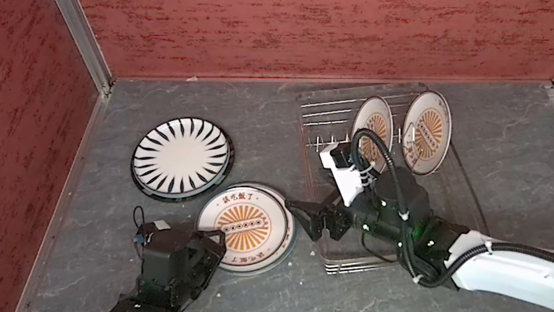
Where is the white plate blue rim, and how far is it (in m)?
(427, 125), 1.037 m
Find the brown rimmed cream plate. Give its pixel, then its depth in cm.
(176, 167), 104.0 cm
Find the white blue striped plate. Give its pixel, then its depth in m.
(178, 158), 1.061 m
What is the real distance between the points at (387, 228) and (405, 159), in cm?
39.6
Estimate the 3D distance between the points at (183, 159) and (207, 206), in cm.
14.6
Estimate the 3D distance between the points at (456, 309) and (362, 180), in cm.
34.9
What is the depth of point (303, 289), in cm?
90.0
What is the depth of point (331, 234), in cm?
74.0
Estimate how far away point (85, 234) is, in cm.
96.8
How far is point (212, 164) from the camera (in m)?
1.045
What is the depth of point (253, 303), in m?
0.883
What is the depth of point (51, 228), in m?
1.030
